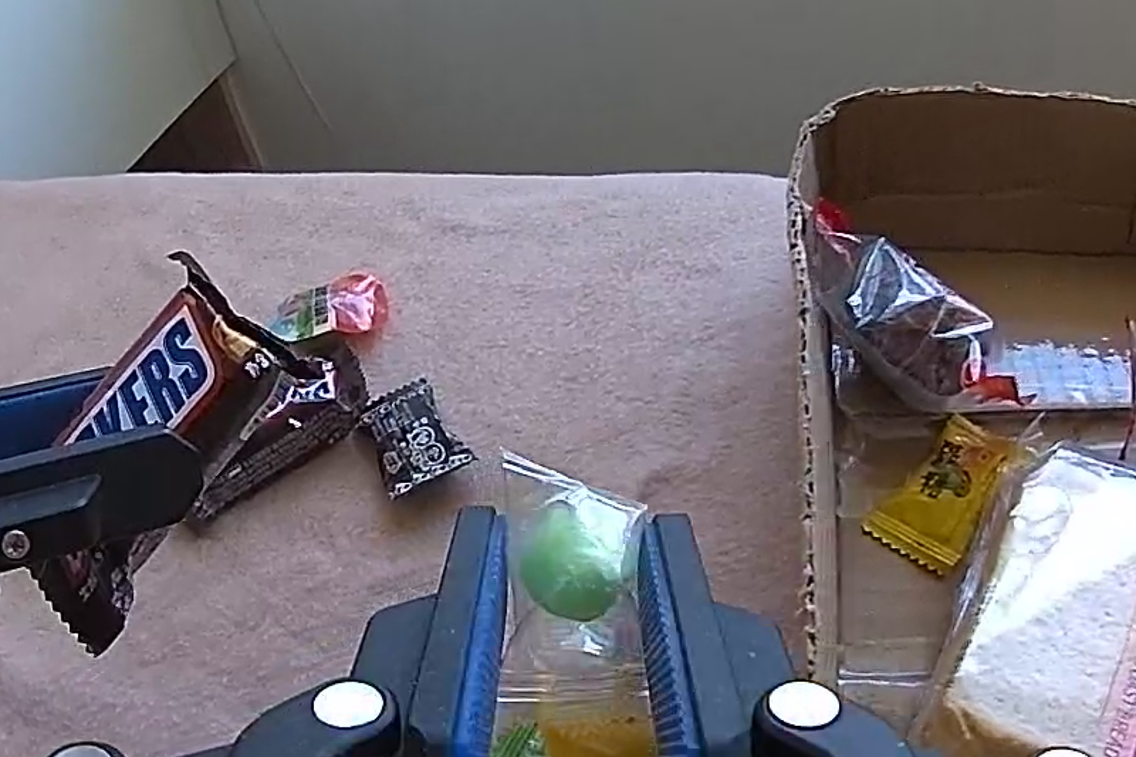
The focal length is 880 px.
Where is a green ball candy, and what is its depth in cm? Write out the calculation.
Location: (568, 563)
Endpoints: (528, 534), (614, 601)
Size in the image = sqrt((614 - 528)^2 + (601 - 534)^2) = 109 px
True size: about 1.5 cm
Depth = focal length * true size / size in the image = 880 * 1.5 / 109 = 12.1 cm
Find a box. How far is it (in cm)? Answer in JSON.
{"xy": [1057, 210], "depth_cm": 27.6}
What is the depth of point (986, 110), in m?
0.260
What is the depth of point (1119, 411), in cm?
23.0
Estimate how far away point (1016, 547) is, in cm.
17.1
